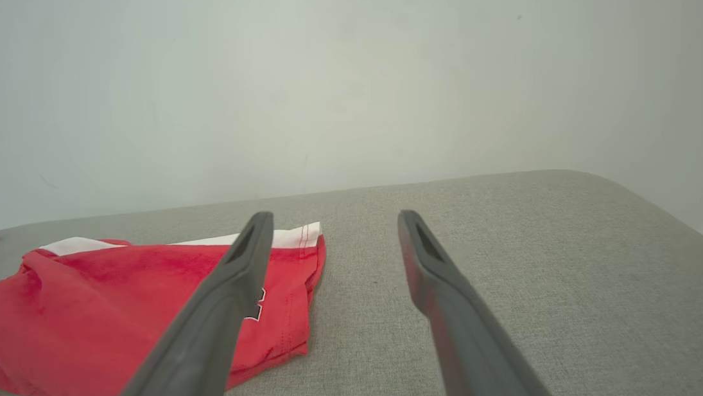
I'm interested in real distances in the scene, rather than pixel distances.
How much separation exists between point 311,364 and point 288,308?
0.128ft

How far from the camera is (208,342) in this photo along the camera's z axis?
6.4 centimetres

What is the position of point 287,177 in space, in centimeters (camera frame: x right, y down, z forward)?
(-12.2, -3.9, 60.6)

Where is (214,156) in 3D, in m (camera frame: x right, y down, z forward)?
(-0.258, -0.078, 0.588)

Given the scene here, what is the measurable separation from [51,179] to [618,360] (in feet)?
2.952

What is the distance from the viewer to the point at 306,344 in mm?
210

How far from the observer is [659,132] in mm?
540

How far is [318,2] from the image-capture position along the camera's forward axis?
18.44 inches

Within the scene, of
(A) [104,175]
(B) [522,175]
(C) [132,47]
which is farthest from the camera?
(A) [104,175]

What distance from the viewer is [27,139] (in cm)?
58.2

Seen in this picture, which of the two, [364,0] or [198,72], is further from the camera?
[198,72]

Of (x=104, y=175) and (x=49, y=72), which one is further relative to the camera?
(x=104, y=175)

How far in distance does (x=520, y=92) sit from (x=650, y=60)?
20.9 centimetres

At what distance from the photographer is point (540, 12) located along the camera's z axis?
46.6 cm

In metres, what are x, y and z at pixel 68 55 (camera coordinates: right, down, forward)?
(-0.489, -0.245, 0.510)

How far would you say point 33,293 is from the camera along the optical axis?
0.231 meters

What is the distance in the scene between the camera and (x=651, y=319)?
0.701 ft

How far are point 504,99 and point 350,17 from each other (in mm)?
288

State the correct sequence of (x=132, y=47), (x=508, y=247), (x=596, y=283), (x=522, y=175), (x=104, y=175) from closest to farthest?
(x=596, y=283), (x=508, y=247), (x=522, y=175), (x=132, y=47), (x=104, y=175)

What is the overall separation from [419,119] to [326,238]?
1.033 ft

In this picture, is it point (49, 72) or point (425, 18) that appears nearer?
point (425, 18)

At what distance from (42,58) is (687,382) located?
0.883 metres

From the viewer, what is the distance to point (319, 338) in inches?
8.95
